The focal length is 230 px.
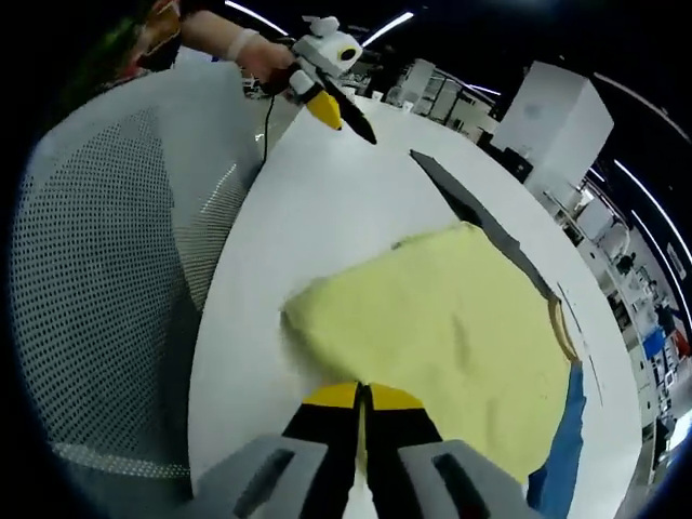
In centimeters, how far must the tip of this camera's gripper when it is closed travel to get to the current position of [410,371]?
3.2

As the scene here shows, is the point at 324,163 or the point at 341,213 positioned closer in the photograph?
the point at 341,213

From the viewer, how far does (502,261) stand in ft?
0.903

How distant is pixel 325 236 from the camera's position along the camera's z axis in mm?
220

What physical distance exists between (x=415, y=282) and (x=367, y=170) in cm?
24.2

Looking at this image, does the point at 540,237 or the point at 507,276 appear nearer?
the point at 507,276

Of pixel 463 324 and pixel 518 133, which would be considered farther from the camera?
pixel 518 133

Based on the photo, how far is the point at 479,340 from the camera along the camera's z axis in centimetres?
17.6

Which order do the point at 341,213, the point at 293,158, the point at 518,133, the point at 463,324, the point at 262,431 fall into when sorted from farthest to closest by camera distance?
the point at 518,133, the point at 293,158, the point at 341,213, the point at 463,324, the point at 262,431

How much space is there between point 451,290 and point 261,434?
0.619 ft

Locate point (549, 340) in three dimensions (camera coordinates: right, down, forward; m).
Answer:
(0.246, 0.085, 0.208)

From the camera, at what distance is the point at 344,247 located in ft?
0.714

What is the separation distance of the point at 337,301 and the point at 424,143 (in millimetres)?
671

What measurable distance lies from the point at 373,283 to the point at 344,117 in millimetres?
252

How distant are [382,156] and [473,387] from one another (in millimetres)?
419

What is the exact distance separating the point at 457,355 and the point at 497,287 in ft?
0.403

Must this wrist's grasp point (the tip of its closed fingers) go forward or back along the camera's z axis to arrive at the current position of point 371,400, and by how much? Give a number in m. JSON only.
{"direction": "back", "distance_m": 0.036}

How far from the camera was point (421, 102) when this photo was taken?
426.3cm

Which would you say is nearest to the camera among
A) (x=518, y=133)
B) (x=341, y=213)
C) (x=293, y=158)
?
(x=341, y=213)

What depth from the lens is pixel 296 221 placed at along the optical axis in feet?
0.736

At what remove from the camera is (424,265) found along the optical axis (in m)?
0.198

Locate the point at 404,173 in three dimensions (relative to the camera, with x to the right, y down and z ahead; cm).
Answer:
(8.4, -18.4, 38.1)

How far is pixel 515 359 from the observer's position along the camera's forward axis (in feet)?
0.579

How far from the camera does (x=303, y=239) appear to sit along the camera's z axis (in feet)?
0.689

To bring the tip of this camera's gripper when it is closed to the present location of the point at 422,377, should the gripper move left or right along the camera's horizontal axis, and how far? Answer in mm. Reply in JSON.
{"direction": "right", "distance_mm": 33}

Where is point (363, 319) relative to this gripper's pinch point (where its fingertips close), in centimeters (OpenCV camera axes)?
(-0.8, -2.5, 2.4)

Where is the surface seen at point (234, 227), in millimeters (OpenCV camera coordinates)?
(-122, -46, 197)
